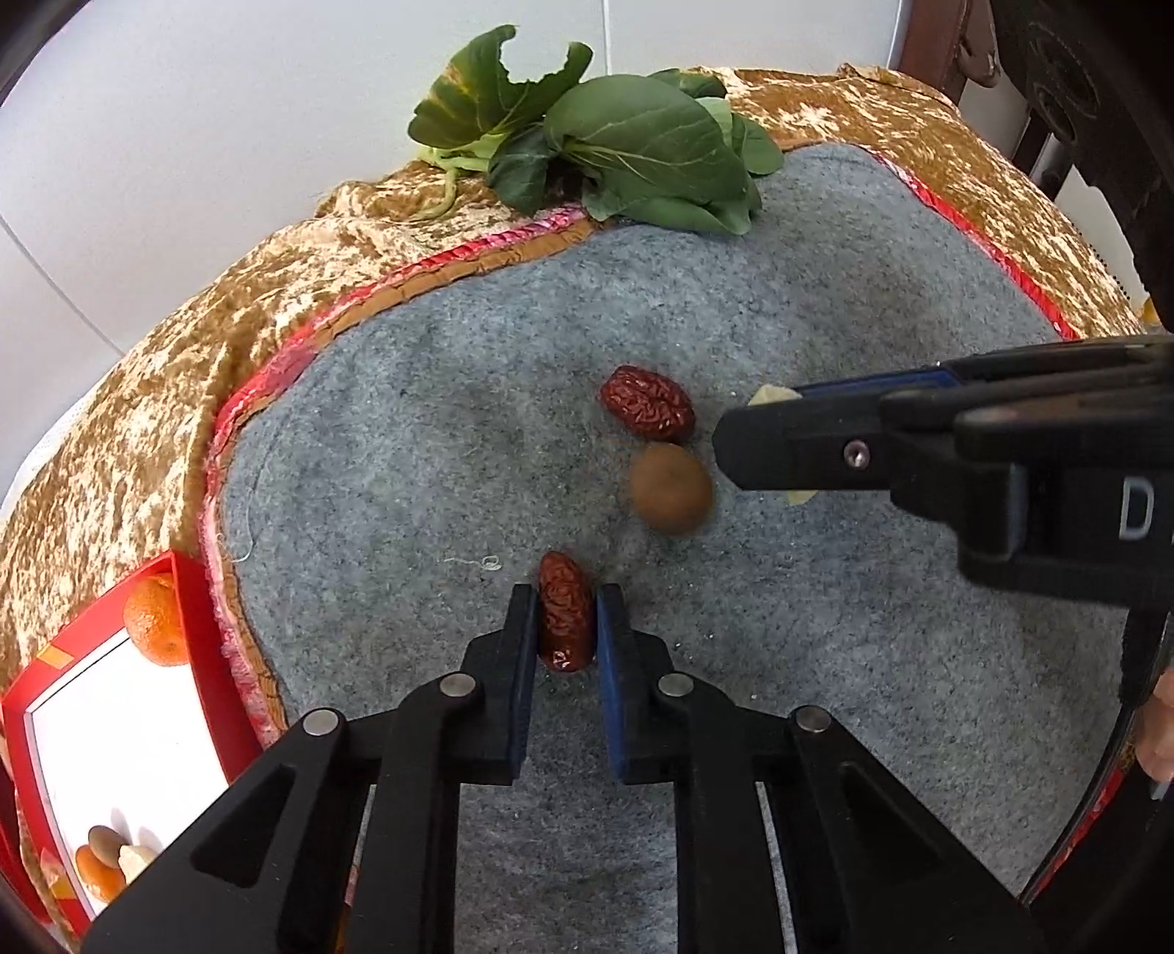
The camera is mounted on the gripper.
- Between the gray mat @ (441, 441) and the wrinkly red date, which is at greater depth?
- the gray mat
- How far should the jaws open to grab the round brown fruit? Measure in m.
- 0.024 meters
- How far is the red box from me, looking through this camera? Measure in m.
- 0.104 meters
- Estimate the real-world distance between the gray mat and the red box @ (191, 610). Measure in m.
- 0.103 meters
